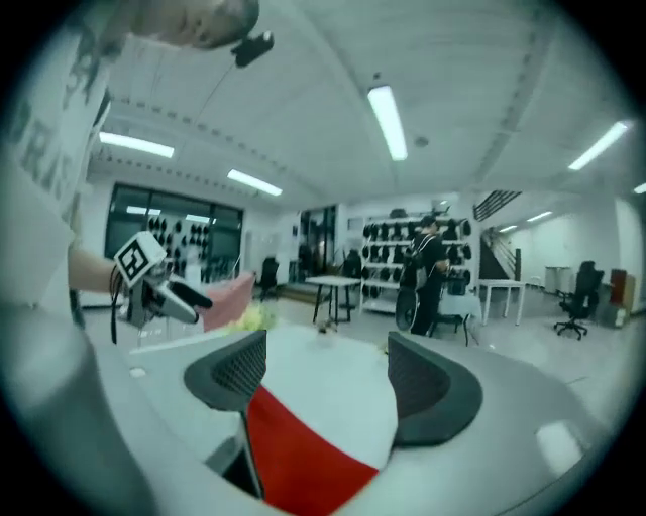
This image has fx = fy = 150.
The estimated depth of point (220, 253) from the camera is 387cm.
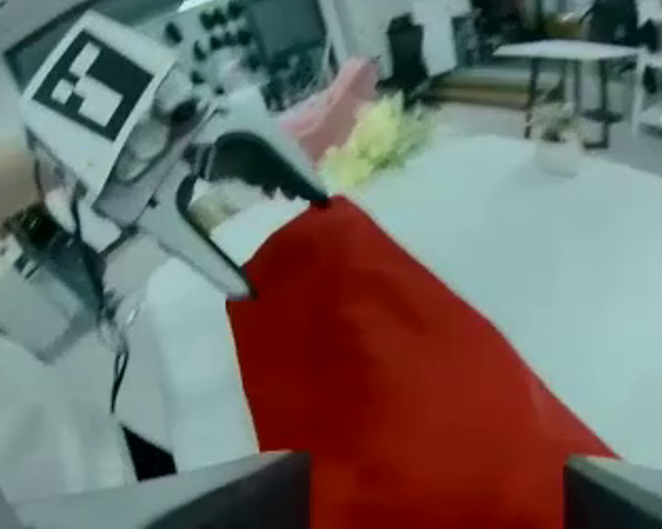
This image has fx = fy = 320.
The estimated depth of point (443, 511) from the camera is 13cm.
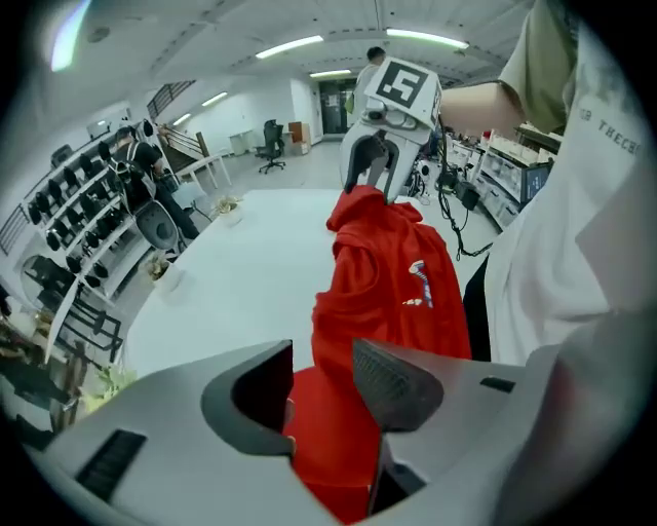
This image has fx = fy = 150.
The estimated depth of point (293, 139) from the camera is 399cm.
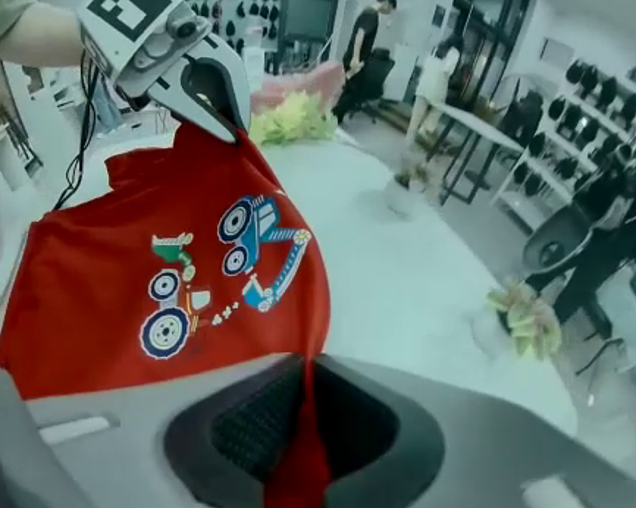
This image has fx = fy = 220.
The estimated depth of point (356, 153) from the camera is 44cm.
